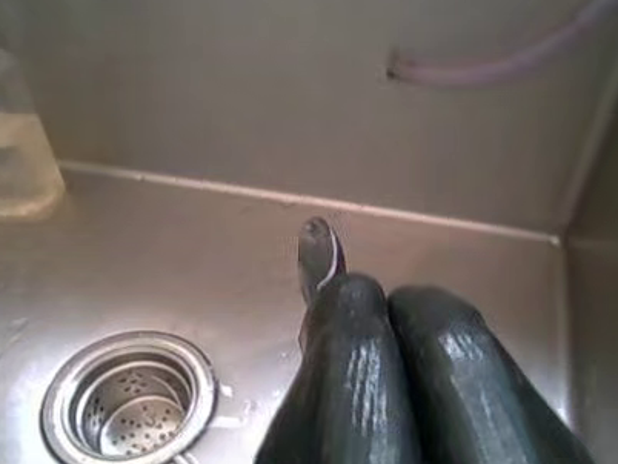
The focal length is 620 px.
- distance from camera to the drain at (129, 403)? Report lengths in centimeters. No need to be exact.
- Roughly 37 centimeters
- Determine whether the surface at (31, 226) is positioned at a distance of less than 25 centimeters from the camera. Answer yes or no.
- No
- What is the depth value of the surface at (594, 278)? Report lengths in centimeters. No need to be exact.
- Roughly 39 centimeters
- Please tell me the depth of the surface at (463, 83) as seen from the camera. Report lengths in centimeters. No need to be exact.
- Roughly 41 centimeters
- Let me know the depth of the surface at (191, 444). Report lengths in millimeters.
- Roughly 345 millimeters
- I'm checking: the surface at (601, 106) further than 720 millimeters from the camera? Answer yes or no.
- No
